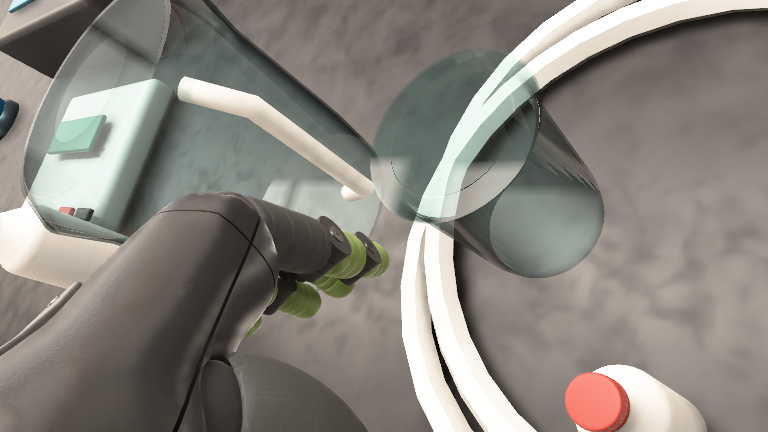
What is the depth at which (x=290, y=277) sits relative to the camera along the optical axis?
223 millimetres

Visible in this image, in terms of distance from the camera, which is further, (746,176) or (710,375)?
(746,176)

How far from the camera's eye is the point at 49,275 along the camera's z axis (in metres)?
0.625

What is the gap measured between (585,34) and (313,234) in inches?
13.98

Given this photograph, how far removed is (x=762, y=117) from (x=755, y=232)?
0.255 ft

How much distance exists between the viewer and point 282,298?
0.216 m

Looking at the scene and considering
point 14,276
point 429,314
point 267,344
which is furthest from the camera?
point 14,276

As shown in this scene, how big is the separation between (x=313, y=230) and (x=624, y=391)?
15.8 centimetres

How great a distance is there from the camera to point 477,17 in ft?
1.810

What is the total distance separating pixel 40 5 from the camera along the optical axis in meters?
1.035

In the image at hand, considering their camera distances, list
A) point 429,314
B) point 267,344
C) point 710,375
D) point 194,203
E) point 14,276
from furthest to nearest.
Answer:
point 14,276
point 267,344
point 429,314
point 710,375
point 194,203

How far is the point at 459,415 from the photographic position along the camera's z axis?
394mm

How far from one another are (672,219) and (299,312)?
0.881 feet

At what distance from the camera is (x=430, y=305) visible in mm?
432

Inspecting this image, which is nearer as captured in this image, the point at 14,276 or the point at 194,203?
the point at 194,203

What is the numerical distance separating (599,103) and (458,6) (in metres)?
0.205

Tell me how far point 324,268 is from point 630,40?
0.367 metres

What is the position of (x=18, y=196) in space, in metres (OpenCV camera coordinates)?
(-0.731, -0.039, 1.145)

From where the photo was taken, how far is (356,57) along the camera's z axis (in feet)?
2.113

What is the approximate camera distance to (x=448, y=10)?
581 millimetres

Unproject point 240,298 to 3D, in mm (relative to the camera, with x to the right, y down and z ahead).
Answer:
(-28, 16, 113)

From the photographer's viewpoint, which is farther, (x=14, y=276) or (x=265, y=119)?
(x=14, y=276)

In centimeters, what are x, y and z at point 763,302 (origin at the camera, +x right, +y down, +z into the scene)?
(21.6, 4.9, 32.6)
